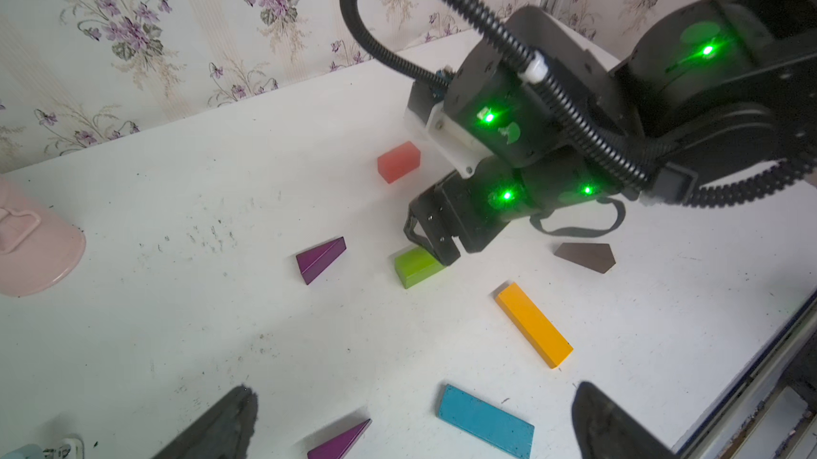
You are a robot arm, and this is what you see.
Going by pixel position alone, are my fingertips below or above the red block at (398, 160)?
The fingertips appear below the red block at (398, 160) in the image.

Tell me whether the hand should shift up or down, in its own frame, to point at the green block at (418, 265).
Move down.

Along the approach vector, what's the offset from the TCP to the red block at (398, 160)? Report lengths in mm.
About 388 millimeters.

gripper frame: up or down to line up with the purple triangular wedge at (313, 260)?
It's down in the gripper's frame.

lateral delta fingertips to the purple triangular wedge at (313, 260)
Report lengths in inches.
Close to 4.6 inches to the left.

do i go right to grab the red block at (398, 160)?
No.

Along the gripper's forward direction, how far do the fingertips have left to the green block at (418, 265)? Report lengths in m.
Close to 0.251 meters.

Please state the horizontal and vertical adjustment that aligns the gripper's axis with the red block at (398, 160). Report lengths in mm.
It's 22 millimeters to the left and 52 millimeters down in the gripper's frame.

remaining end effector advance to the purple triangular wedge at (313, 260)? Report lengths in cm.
Looks like 25.0 centimeters.

